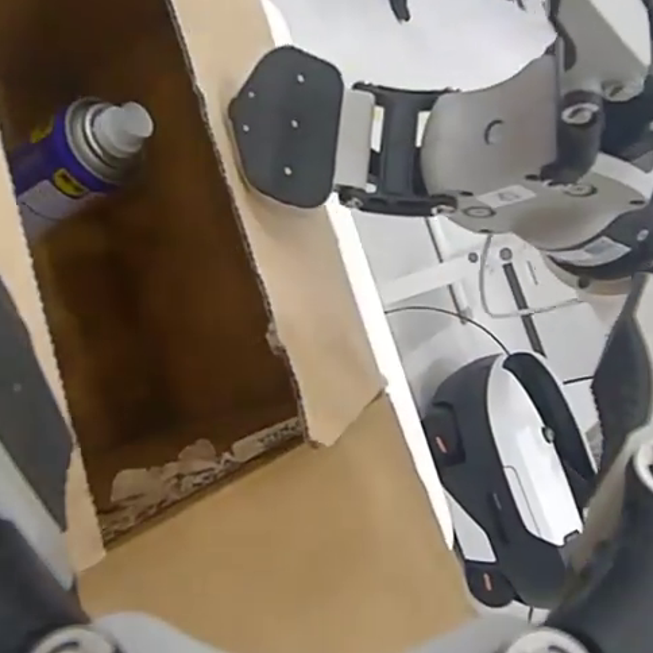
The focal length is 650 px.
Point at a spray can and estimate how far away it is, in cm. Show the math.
Location: (84, 157)
Endpoints: (52, 119), (102, 198)
Size in the image = √((102 − 52)² + (198 − 119)²) = 93 px
Physical size ≈ 3.9 cm
Distance = focal length × physical size / size in the image = 650 × 3.9 / 93 = 27.3 cm
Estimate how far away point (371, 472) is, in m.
0.27
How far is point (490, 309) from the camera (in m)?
2.72
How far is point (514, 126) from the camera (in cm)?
20.9
